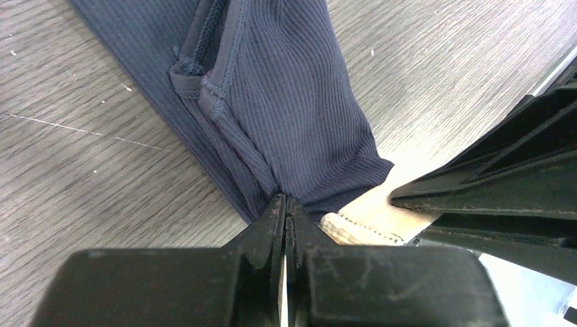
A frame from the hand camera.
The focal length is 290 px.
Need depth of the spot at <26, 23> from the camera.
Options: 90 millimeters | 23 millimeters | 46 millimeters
90 millimeters
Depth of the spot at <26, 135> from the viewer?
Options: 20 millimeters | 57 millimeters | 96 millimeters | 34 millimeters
96 millimeters
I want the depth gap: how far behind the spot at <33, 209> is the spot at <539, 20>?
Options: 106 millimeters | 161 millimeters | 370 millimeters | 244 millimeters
161 millimeters
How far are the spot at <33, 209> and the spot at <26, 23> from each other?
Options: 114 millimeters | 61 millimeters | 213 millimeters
61 millimeters
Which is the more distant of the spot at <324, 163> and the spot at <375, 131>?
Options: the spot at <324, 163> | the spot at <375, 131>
the spot at <375, 131>
